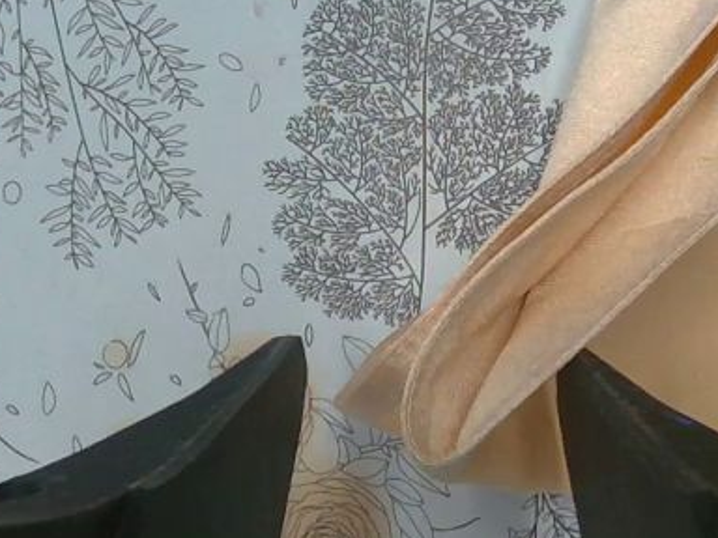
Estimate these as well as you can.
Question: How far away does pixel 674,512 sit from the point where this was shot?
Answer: The depth is 7.9 centimeters.

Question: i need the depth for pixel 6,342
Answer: Depth: 21.7 centimeters.

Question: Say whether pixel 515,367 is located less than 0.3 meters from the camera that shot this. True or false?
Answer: True

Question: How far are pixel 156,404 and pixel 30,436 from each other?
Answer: Roughly 3.8 centimeters.

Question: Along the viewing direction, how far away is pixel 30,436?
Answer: It's 21.4 centimeters away.

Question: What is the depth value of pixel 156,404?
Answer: It's 20.8 centimeters away.

